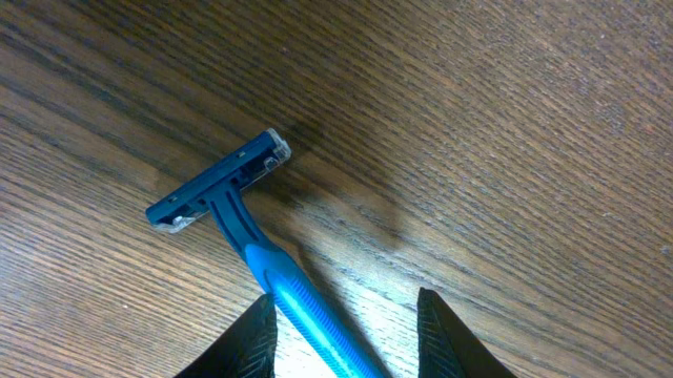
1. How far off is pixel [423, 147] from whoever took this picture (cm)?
10.7 centimeters
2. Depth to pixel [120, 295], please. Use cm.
10.8 centimeters
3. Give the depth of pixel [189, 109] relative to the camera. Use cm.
9.8 centimeters
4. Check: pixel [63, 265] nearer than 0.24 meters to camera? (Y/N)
Y
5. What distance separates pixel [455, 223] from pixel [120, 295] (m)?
0.111 meters
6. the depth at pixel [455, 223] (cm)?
11.4 centimeters
